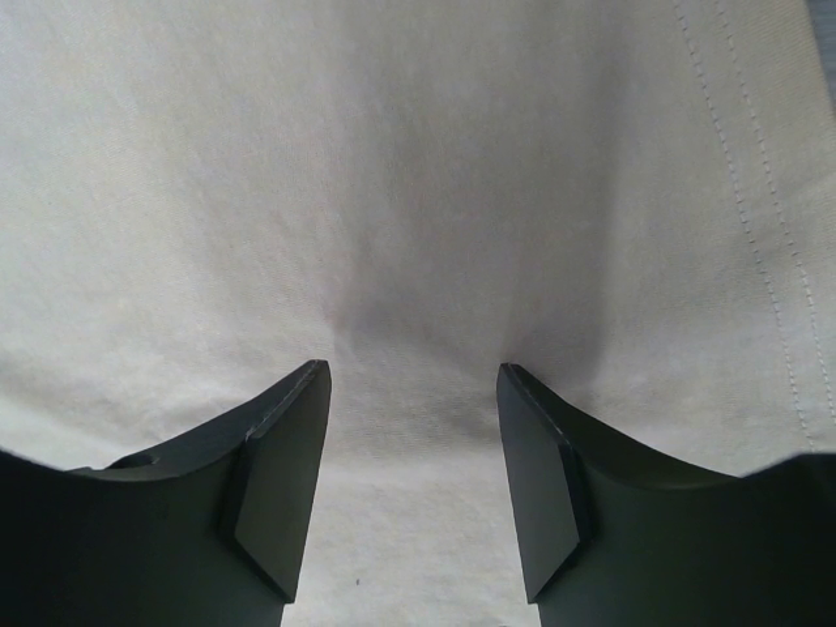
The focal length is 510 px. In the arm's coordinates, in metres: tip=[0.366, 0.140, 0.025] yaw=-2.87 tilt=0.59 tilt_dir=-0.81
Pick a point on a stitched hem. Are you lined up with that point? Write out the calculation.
Stitched hem: pixel (764, 196)
Going straight down, the gripper lands at: (421, 359)
Gap right in the picture ~ 0.083 m
Gap up in the picture ~ 0.055 m
Picture right, in the arm's axes = (cos(yaw), sin(yaw)) = (cos(-2.87), sin(-2.87)) = (-0.963, -0.268)
Picture up, in the arm's axes = (-sin(yaw), cos(yaw)) = (0.268, -0.963)
Move = gap right * picture right + gap up * picture up = 0.083 * (-0.963, -0.268) + 0.055 * (0.268, -0.963) = (-0.065, -0.075) m
Goal = tip + move = (0.366, 0.140) + (-0.065, -0.075) = (0.301, 0.065) m
Length of the move = sqrt((-0.065)**2 + (-0.075)**2) = 0.099 m
Lined up (within 0.02 m)? 0.099 >= 0.02, so no
